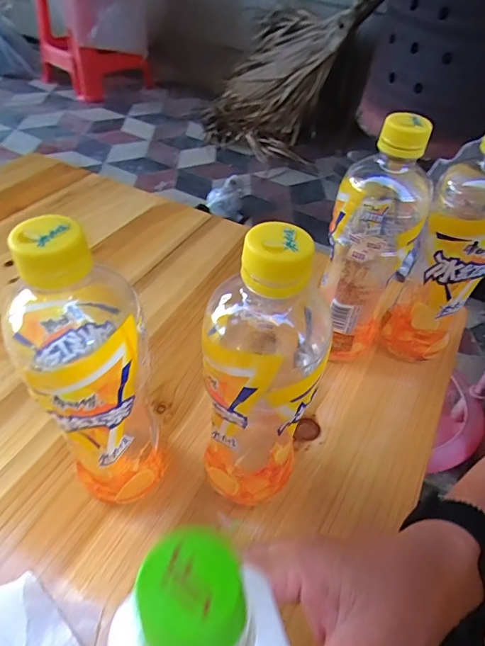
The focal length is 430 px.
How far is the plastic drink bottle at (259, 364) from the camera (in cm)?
24.2
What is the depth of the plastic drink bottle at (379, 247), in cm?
34.6
